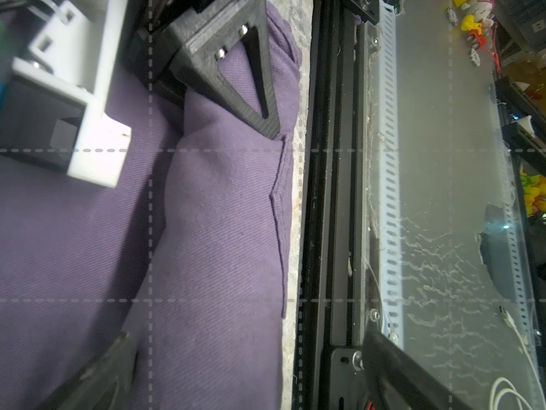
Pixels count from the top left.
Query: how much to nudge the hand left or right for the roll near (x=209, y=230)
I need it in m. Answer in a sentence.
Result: The left-right offset of the roll near (x=209, y=230) with respect to the end effector is 0.02 meters left.
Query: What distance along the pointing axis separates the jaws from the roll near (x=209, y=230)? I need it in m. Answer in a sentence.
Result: Along the gripper's pointing direction, the roll near (x=209, y=230) lies ahead of the fingertips by 0.04 meters.
